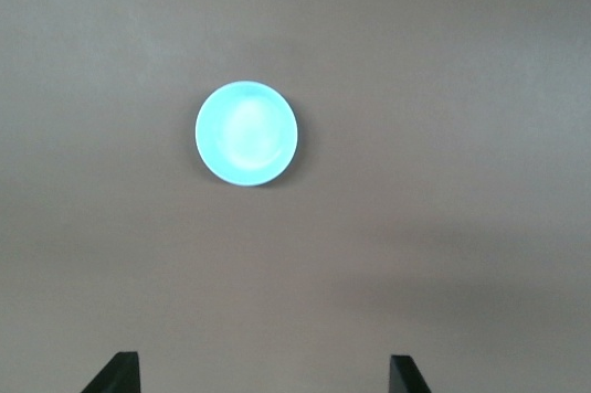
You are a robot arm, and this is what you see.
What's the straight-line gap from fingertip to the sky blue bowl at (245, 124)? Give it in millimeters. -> 413 mm
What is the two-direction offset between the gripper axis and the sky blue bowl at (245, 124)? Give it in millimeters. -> left 49 mm / up 122 mm
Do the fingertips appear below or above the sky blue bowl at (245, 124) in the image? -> below
